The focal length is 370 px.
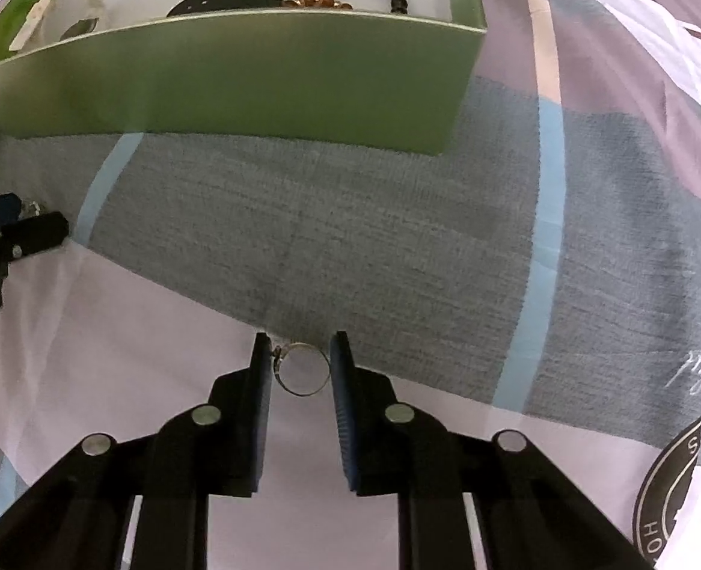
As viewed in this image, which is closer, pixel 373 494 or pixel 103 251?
pixel 373 494

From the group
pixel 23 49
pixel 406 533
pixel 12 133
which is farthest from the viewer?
pixel 12 133

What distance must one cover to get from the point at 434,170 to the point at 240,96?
8.7 cm

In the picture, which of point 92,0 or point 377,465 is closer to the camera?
point 377,465

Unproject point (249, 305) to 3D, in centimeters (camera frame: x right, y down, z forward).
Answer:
(-3.9, 0.8, 14.0)

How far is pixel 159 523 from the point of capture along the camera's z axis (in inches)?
1.83

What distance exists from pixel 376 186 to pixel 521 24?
15.6 cm

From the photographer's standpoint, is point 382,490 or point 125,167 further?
point 125,167

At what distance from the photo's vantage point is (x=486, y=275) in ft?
0.468

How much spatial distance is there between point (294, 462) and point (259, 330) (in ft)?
0.174

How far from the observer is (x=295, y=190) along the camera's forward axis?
0.491 ft

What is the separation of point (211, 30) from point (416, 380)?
14.0 centimetres

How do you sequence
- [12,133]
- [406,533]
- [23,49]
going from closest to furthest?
[406,533]
[23,49]
[12,133]

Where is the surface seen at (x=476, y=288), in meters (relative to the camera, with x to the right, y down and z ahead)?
(0.050, 0.002, 0.141)

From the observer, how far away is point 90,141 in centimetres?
15.7

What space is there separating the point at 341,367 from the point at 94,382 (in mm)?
115

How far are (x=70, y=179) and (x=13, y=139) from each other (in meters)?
0.088

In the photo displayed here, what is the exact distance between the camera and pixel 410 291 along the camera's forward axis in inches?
5.56

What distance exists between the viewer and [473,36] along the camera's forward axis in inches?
3.36

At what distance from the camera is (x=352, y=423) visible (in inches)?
3.21

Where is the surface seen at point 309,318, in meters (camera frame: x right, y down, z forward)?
(-0.015, 0.013, 0.139)

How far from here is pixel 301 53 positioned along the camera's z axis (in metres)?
0.101

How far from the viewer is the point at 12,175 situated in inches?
6.03
